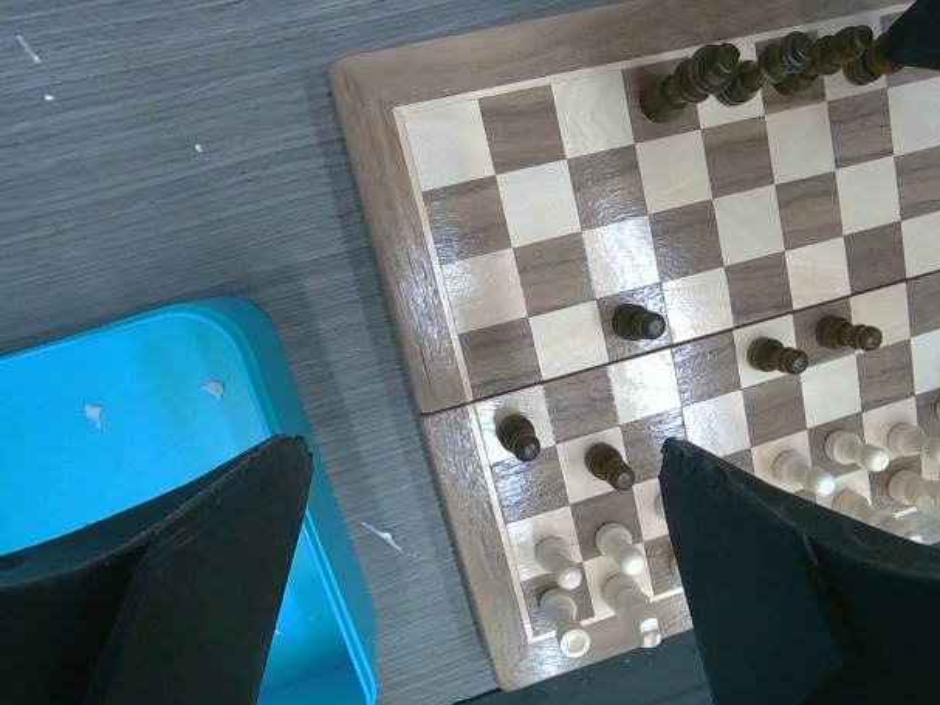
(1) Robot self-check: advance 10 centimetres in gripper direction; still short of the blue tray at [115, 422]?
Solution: No.
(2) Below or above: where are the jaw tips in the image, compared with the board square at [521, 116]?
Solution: Below.
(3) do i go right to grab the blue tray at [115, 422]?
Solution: No.
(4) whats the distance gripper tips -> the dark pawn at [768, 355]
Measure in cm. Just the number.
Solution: 17.7
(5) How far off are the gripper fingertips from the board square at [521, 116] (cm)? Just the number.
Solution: 15.4
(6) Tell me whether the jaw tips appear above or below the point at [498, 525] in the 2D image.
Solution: Above.
